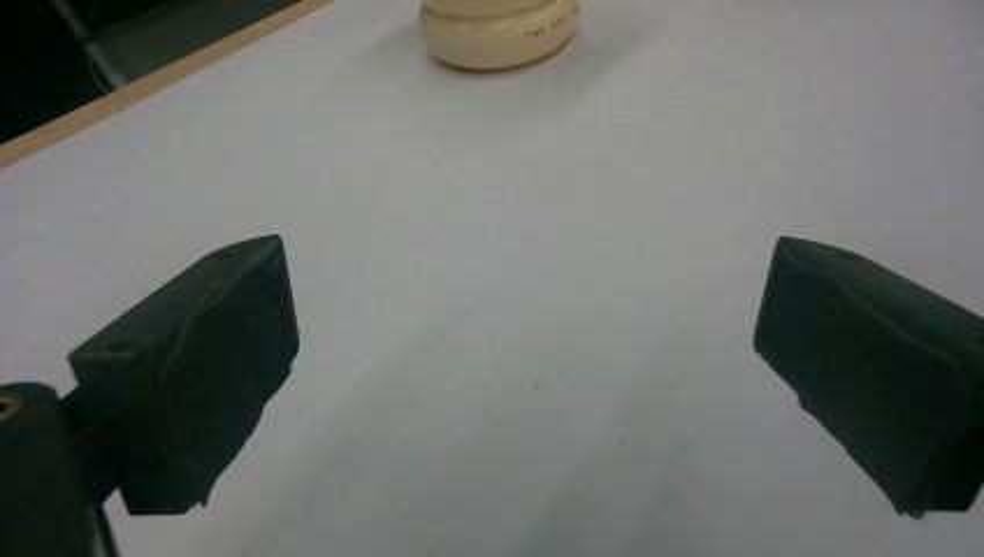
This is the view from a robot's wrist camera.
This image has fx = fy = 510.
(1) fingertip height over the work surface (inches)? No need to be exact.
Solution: 3 inches
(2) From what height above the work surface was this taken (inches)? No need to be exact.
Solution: 6 inches
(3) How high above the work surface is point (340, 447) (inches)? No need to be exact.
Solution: 0 inches
